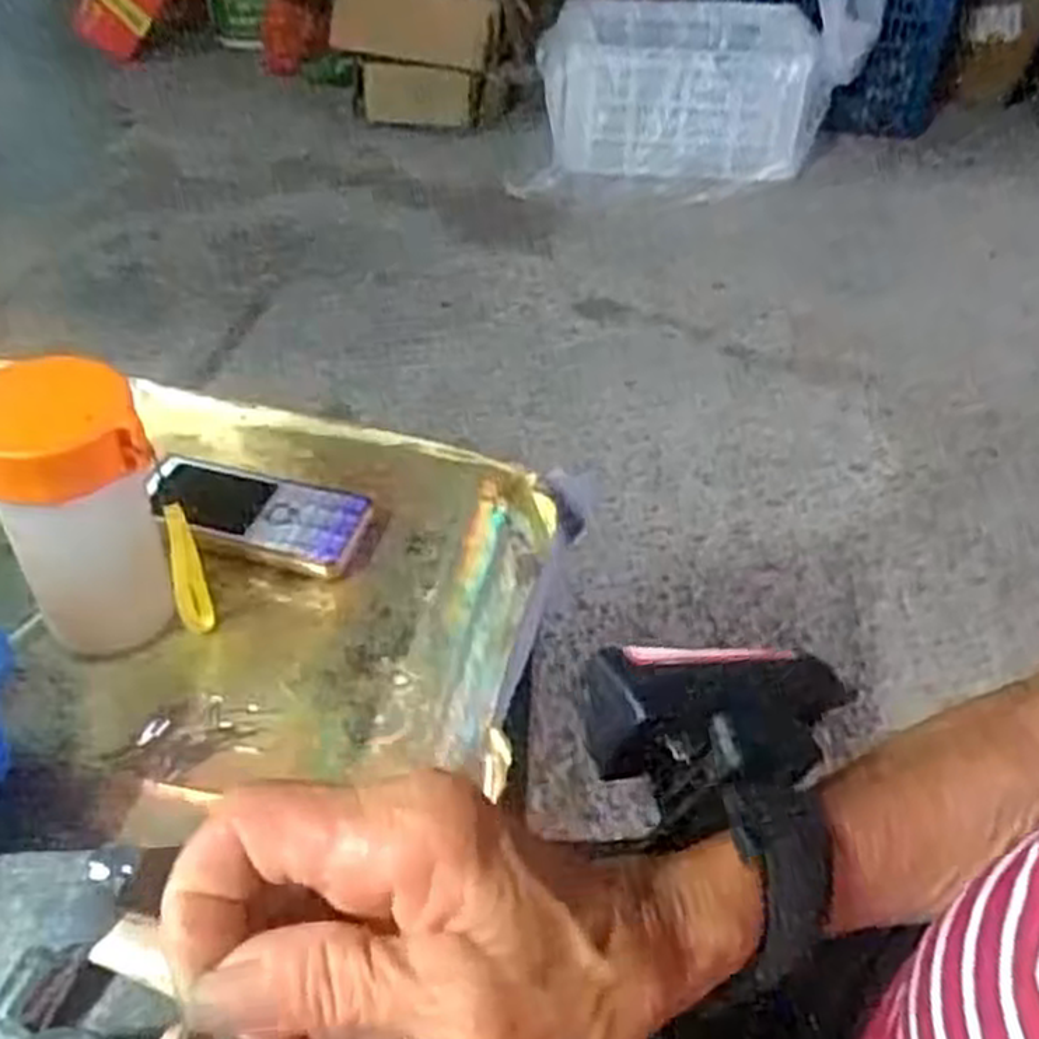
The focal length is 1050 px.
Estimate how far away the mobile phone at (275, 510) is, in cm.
56.5
